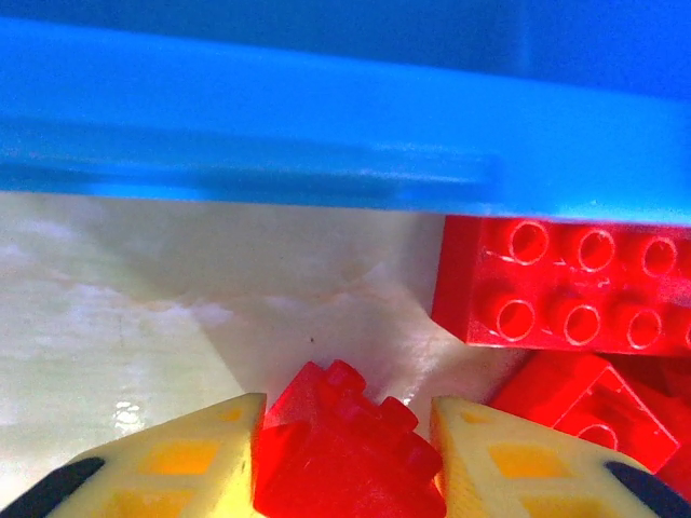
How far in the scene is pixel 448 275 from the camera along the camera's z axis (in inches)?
3.99

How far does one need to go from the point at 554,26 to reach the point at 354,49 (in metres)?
0.050

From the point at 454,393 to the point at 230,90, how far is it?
9.8 cm

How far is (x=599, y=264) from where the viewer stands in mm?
89

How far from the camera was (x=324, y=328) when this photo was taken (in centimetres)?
10.4

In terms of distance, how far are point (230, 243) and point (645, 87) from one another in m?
0.112

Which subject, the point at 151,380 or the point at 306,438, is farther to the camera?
the point at 151,380

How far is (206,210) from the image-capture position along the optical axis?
0.096 m

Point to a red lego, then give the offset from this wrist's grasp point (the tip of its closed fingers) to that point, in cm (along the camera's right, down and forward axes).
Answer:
(343, 459), offset (-0.1, 0.6, -1.9)

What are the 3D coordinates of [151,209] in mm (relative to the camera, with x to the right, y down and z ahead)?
(-43, -11, 93)

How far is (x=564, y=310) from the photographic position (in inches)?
3.57

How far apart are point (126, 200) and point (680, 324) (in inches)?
5.12

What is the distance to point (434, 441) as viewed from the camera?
0.092 m

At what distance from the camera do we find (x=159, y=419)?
0.328 ft

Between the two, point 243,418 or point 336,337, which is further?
point 336,337

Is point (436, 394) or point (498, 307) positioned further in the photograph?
point (436, 394)

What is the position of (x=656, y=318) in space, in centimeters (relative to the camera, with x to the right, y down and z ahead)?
(6.9, 1.3, 9.3)

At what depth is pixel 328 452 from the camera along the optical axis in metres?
0.076
